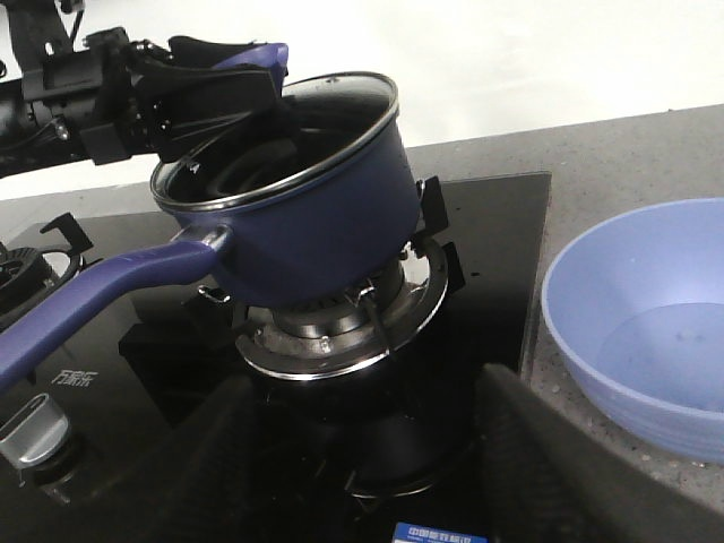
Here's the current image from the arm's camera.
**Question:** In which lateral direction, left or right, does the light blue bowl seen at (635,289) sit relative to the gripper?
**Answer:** right

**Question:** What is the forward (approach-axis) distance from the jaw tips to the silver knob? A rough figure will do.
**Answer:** approximately 24 cm

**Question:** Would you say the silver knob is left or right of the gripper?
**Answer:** left

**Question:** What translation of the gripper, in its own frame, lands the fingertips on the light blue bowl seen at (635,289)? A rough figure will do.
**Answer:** 16 cm right; 6 cm down; 19 cm forward

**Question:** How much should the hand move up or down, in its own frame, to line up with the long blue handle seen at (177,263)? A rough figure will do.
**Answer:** 3 cm down

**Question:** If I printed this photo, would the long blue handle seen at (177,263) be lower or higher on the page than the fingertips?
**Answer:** higher

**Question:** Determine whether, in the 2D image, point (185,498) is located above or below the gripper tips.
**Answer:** below

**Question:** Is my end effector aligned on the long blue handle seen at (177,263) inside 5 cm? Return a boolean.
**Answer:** false

